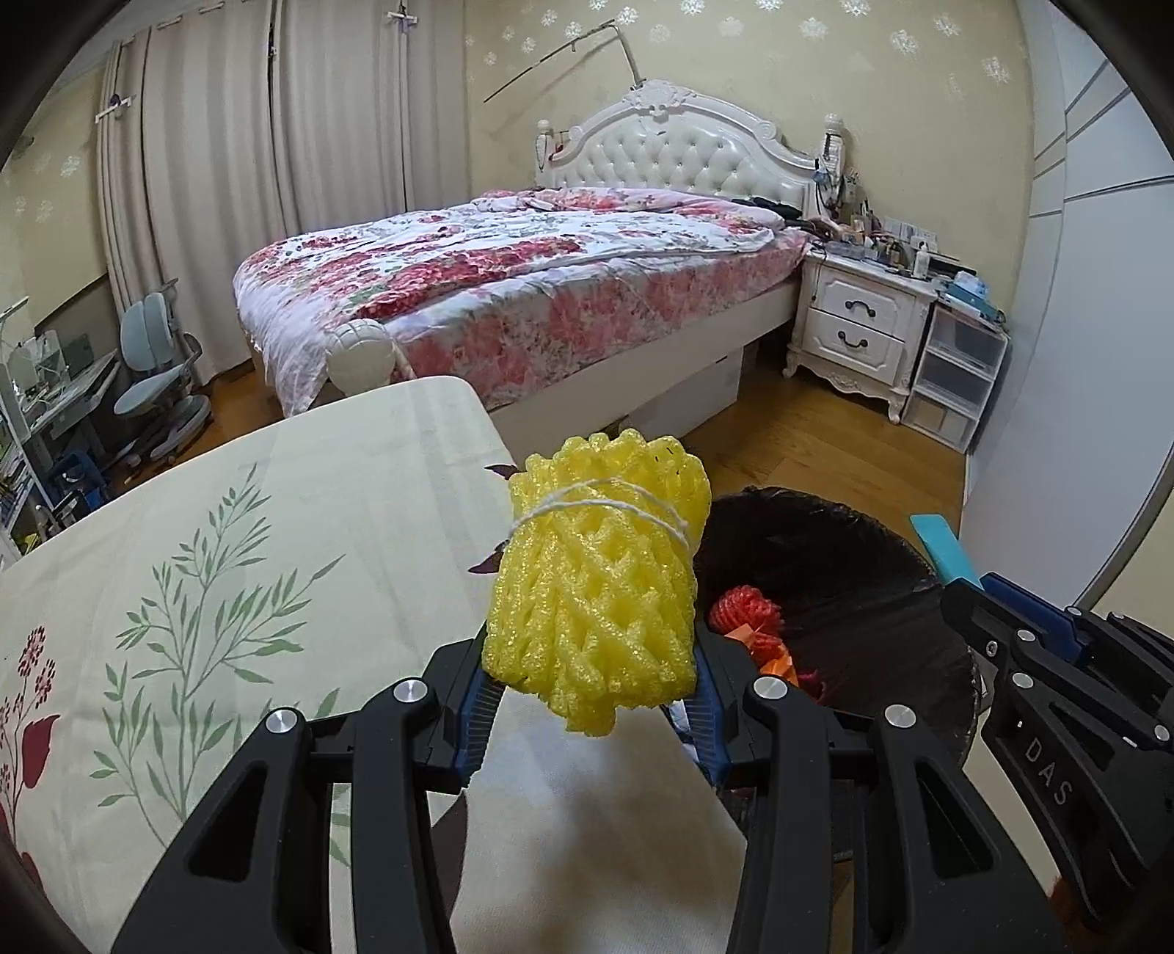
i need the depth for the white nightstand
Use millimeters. The distance from the camera to the white nightstand is 1398 millimetres.
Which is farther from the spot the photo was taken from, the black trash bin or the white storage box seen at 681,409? Comparing the black trash bin with the white storage box seen at 681,409, the object at greater depth is the white storage box.
